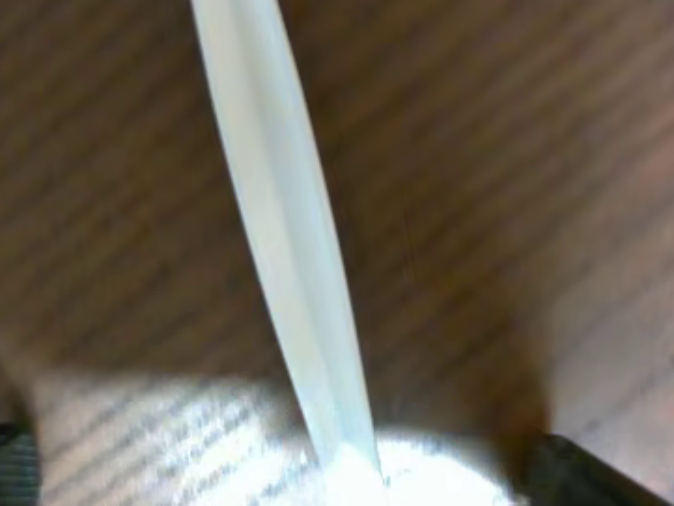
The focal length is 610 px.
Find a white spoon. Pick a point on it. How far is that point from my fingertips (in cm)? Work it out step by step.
Where the fingertips would meet: at (275, 479), depth ≈ 9.5 cm
White spoon: at (267, 137), depth ≈ 7.8 cm
Forward = object depth − fingertip depth = 7.8 − 9.5 = -1.7 cm
Right of the fingertips ≈ -0.1 cm
Down from the fingertips ≈ -5.0 cm
Distance = √(forward² + right² + down²) = √((-1.7)² + (-0.1)² + (-5.0)²) = 5.3 cm
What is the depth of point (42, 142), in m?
0.08
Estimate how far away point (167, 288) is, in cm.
8.7
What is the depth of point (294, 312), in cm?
8.6
